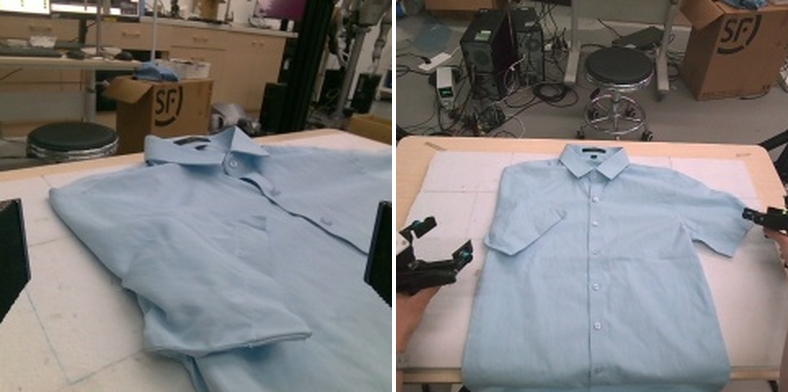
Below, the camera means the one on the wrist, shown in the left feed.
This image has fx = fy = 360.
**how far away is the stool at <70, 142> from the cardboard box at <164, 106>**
About 32.1 in

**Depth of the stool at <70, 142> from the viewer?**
About 45.4 in

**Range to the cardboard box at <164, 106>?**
About 73.8 in

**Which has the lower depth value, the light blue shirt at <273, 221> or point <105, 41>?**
The light blue shirt at <273, 221>

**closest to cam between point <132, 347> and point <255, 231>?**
Point <132, 347>

